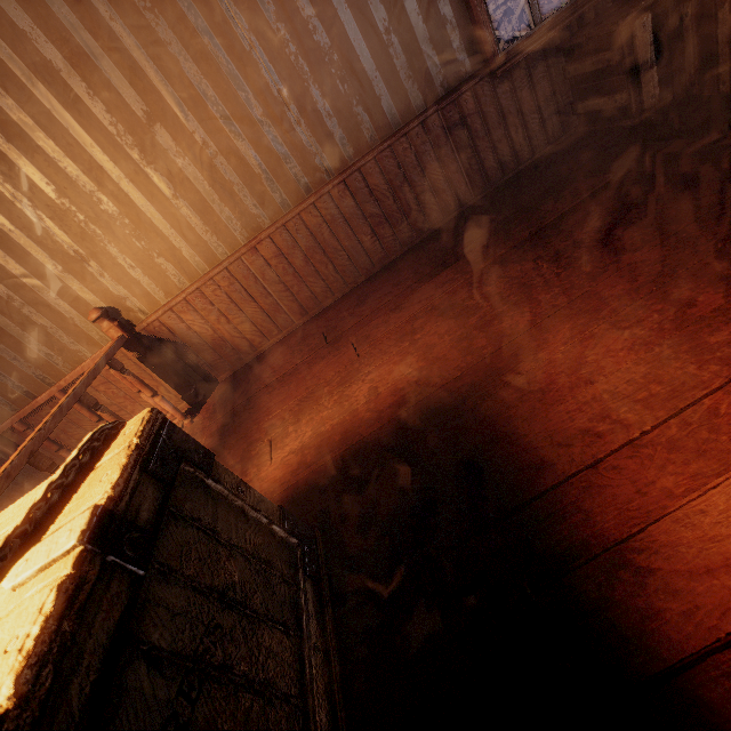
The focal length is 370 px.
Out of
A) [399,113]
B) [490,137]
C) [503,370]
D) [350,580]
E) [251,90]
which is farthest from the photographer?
[490,137]

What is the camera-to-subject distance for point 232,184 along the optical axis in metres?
2.90

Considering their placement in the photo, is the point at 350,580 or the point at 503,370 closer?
the point at 350,580

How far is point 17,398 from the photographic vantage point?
10.9 feet

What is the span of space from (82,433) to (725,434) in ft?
15.0

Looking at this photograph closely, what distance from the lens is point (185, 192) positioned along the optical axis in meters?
2.86

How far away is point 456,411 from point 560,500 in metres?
0.59

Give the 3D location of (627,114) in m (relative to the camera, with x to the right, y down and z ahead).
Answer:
(1.92, -1.83, 2.67)

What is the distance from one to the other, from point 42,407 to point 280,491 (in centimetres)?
291

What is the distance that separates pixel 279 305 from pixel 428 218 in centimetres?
159

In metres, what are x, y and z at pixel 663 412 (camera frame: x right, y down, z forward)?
(0.96, 0.15, 1.18)

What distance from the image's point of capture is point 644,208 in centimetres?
196

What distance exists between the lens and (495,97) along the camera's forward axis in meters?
2.99

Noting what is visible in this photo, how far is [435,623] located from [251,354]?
2.94 metres

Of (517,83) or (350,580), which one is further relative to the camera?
(517,83)

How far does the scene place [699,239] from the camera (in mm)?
1609

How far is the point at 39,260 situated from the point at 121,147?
1113 millimetres

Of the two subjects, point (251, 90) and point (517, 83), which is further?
point (517, 83)

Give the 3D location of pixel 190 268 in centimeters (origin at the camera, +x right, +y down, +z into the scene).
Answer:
(-150, -83, 313)

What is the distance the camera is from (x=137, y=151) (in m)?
2.68

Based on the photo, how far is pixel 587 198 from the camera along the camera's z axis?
235cm

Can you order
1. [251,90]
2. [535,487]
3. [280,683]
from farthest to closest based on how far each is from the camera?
[251,90], [535,487], [280,683]

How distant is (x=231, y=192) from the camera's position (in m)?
2.93
